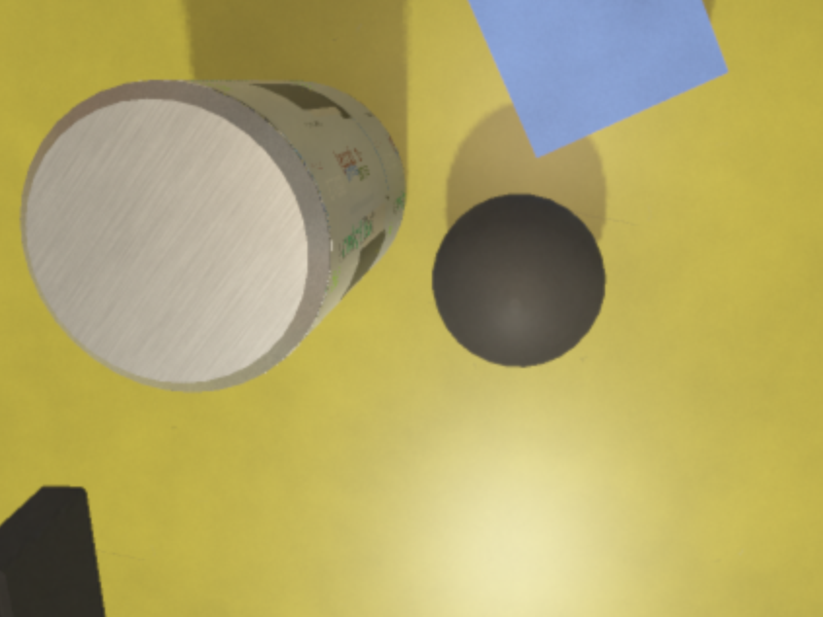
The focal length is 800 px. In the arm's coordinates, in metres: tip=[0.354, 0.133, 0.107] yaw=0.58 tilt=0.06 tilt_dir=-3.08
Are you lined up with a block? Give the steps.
Block: at (598, 30)
Going straight down, the gripper lands at: (529, 286)
Offset right in the picture ≈ 0.017 m
Offset up in the picture ≈ 0.072 m
Picture right, in the arm's axes = (cos(yaw), sin(yaw)) = (cos(0.58), sin(0.58)) = (0.836, 0.548)
Picture up, in the arm's axes = (-sin(yaw), cos(yaw)) = (-0.548, 0.836)
Move = offset right × picture right + offset up × picture up = 0.017 × (0.836, 0.548) + 0.072 × (-0.548, 0.836) = (-0.025, 0.070) m
Goal = tip + move = (0.354, 0.133) + (-0.025, 0.070) = (0.329, 0.203) m
Distance to move = √((-0.025)² + 0.070²) = 0.074 m
Lined up (within 0.02 m)? 0.074 ≥ 0.02, so no
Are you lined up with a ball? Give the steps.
Ball: at (518, 281)
Going straight down, the gripper lands at: (529, 286)
Offset right in the picture ≈ -0.004 m
Offset up in the picture ≈ 0.001 m
Picture right, in the arm's axes = (cos(yaw), sin(yaw)) = (cos(0.58), sin(0.58)) = (0.836, 0.548)
Picture up, in the arm's axes = (-sin(yaw), cos(yaw)) = (-0.548, 0.836)
Move = offset right × picture right + offset up × picture up = -0.004 × (0.836, 0.548) + 0.001 × (-0.548, 0.836) = (-0.004, -0.001) m
Goal = tip + move = (0.354, 0.133) + (-0.004, -0.001) = (0.350, 0.132) m
Distance to move = √((-0.004)² + (-0.001)²) = 0.004 m
Lined up (within 0.02 m)? 0.004 < 0.02, so yes
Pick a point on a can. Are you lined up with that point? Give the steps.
Can: at (207, 222)
Going straight down, the gripper lands at: (529, 286)
Offset right in the picture ≈ -0.072 m
Offset up in the picture ≈ 0.027 m
Picture right, in the arm's axes = (cos(yaw), sin(yaw)) = (cos(0.58), sin(0.58)) = (0.836, 0.548)
Picture up, in the arm's axes = (-sin(yaw), cos(yaw)) = (-0.548, 0.836)
Move = offset right × picture right + offset up × picture up = -0.072 × (0.836, 0.548) + 0.027 × (-0.548, 0.836) = (-0.075, -0.017) m
Goal = tip + move = (0.354, 0.133) + (-0.075, -0.017) = (0.279, 0.116) m
Distance to move = √((-0.075)² + (-0.017)²) = 0.077 m
Lined up (within 0.02 m)? 0.077 ≥ 0.02, so no
